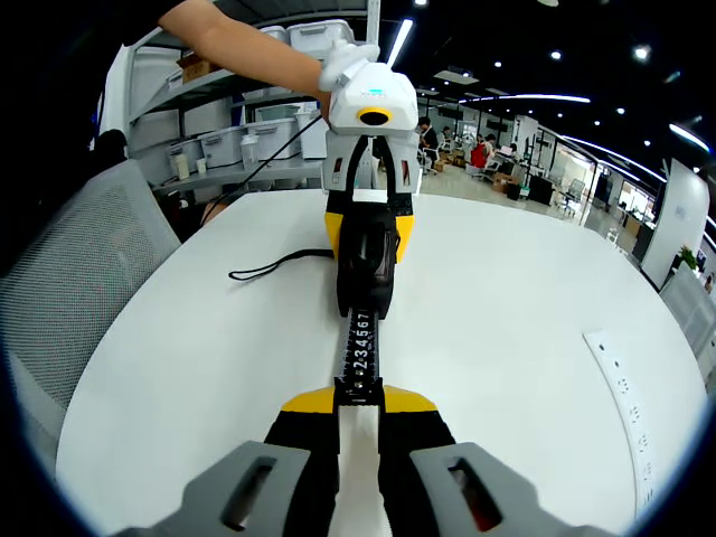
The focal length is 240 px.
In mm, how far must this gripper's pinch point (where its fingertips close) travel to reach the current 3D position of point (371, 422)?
32

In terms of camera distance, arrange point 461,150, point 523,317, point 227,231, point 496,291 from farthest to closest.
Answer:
point 461,150 → point 227,231 → point 496,291 → point 523,317

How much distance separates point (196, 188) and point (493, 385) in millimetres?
1381

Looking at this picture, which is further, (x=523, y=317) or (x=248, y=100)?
(x=248, y=100)

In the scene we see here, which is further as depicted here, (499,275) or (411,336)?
(499,275)

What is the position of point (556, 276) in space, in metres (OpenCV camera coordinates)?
(0.305, -0.001, 0.281)

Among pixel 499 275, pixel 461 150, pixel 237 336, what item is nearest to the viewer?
pixel 237 336

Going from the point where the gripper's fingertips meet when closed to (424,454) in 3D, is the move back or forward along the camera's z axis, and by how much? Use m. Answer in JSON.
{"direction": "back", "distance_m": 0.074}

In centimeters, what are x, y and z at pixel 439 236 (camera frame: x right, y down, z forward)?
(11.9, -6.4, 35.0)

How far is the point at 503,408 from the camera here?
5.26 inches

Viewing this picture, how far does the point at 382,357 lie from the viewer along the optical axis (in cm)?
17.6

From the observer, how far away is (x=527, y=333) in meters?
0.193

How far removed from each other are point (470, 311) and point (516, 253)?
0.196 metres

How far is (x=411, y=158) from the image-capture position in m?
0.208

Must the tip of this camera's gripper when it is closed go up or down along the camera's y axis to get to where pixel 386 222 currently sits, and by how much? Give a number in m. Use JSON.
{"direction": "up", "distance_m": 0.105}

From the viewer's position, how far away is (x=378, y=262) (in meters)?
0.170

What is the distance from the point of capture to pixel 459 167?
4729mm

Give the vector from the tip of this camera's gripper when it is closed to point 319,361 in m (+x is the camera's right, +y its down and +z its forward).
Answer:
(-0.037, 0.002, 0.044)

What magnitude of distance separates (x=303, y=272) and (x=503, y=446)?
254 millimetres

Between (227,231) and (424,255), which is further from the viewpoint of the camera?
(227,231)

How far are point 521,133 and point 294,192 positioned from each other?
6.783 m

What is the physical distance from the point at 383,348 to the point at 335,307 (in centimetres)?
6.2

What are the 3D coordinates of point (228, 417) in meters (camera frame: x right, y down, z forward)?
(-0.091, 0.096, 0.121)

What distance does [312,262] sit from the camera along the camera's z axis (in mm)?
277

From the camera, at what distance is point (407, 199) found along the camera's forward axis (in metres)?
0.219

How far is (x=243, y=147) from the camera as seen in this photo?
2.941 ft

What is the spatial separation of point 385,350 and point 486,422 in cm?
9.8
